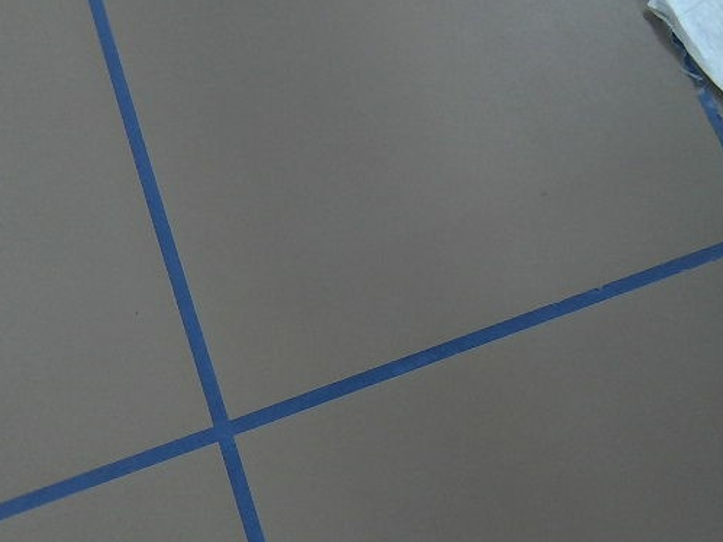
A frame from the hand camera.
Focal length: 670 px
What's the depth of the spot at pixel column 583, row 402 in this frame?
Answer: 439 mm.
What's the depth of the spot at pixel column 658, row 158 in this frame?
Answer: 480 mm.
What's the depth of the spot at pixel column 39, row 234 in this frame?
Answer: 470 mm.
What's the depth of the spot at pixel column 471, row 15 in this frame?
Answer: 509 mm.
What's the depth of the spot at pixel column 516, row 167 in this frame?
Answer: 479 mm.
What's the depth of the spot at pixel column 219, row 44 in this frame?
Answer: 504 mm.
